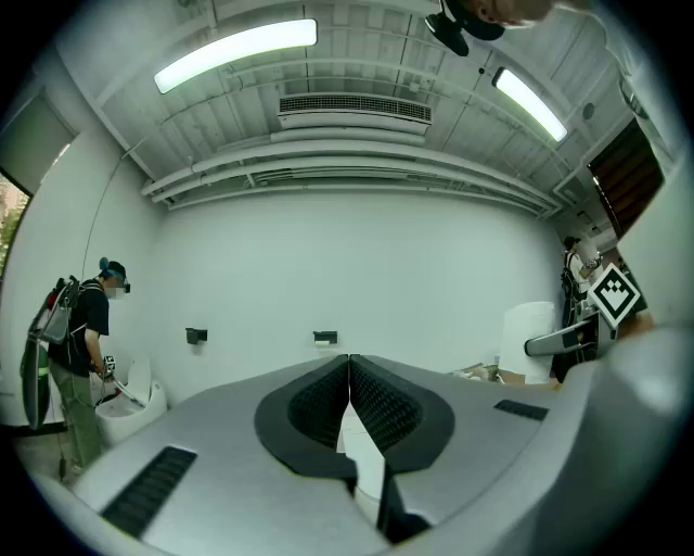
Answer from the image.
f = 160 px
the spot at pixel (225, 260) depth value - 1.42 m
the spot at pixel (470, 291) or the spot at pixel (457, 180) farther away - the spot at pixel (457, 180)
the spot at pixel (437, 291) distance to camera - 1.44 m
the spot at pixel (225, 260) to the spot at pixel (346, 201) dist - 1.41 m
the spot at pixel (338, 249) camera range - 1.50 m
the spot at pixel (346, 201) depth estimate - 1.68 m
the spot at pixel (225, 156) → the spot at pixel (437, 291) length - 2.42 m
distance between the spot at pixel (470, 291) and the spot at pixel (457, 180) - 1.52 m
